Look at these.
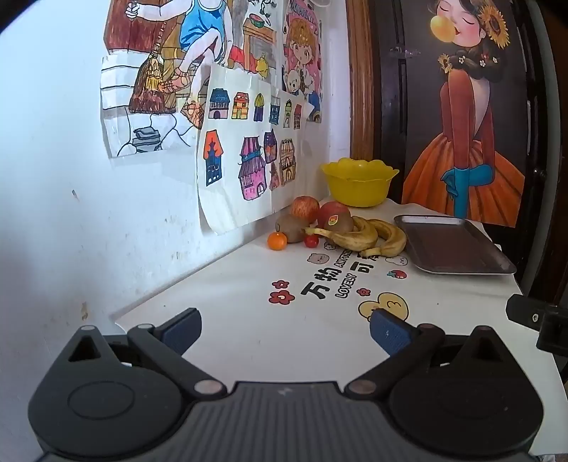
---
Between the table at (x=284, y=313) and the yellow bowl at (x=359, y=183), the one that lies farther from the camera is the yellow bowl.
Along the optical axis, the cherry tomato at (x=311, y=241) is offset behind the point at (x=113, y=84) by 26 cm.
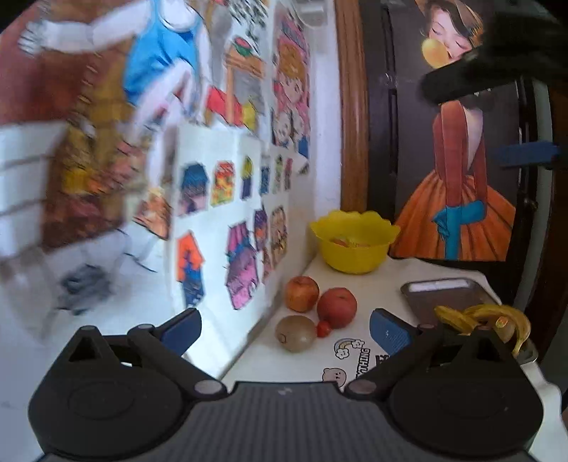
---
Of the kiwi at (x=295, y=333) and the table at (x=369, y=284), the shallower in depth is the kiwi.
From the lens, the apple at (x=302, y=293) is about 45 cm away.
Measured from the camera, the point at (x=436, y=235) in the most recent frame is 91 cm away.
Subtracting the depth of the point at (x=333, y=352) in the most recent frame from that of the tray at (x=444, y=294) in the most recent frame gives 13 cm.
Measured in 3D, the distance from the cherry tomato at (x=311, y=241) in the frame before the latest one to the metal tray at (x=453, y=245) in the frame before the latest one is 30 cm.
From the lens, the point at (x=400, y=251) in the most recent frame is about 96 cm away.
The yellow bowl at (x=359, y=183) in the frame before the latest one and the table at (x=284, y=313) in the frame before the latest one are 46 cm apart.
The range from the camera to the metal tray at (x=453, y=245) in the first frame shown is 46 cm.
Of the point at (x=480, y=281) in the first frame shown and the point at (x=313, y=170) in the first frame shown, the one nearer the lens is the point at (x=480, y=281) in the first frame shown.
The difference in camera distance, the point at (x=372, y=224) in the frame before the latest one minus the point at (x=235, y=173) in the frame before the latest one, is 8 cm.
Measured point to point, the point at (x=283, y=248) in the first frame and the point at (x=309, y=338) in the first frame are 22 cm apart.
